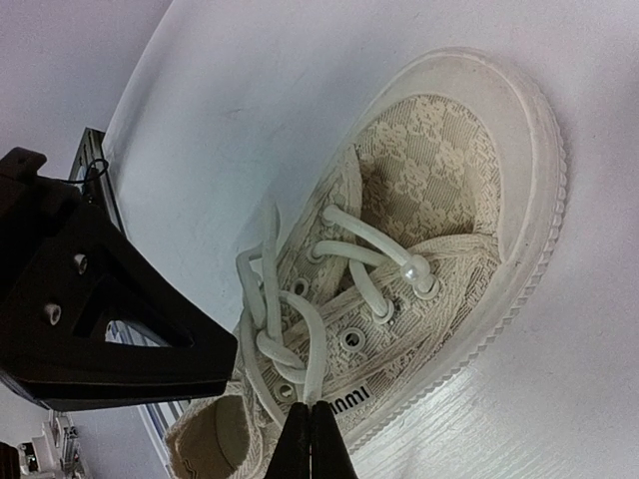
(1) Say the move that gets the fingers lined up with the shoe at 417,248.
Solution: 0.032 m to the right / 0.037 m up
(2) Give the lateral move that would center the gripper on the small white tag at 344,401.
Solution: 0.009 m to the right
(3) How far should the end effector advance along its axis to be level with the shoe at 417,248?
Solution: Around 0.035 m
